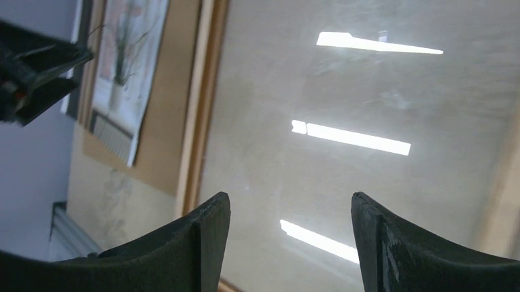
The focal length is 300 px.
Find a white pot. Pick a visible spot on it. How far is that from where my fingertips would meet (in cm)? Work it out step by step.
Where the fingertips would meet: pixel (290, 198), depth ≈ 15.0 cm
White pot: pixel (117, 93), depth ≈ 48.1 cm
Forward = object depth − fingertip depth = 48.1 − 15.0 = 33.1 cm
Right of the fingertips ≈ -28.8 cm
Down from the fingertips ≈ -13.8 cm
Straight-line distance = √(forward² + right² + down²) = √(33.1² + (-28.8)² + (-13.8)²) = 46.0 cm
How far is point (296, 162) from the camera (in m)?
0.29
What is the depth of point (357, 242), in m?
0.14
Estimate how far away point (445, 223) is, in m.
0.22
